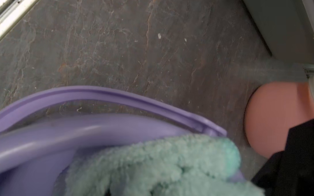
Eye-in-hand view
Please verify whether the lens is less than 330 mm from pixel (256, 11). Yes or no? no
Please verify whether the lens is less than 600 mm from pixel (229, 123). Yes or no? yes
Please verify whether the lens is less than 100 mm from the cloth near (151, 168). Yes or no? yes
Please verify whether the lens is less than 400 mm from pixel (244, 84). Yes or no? no
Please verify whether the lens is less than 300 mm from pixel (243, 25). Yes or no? no
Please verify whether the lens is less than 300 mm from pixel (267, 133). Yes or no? no
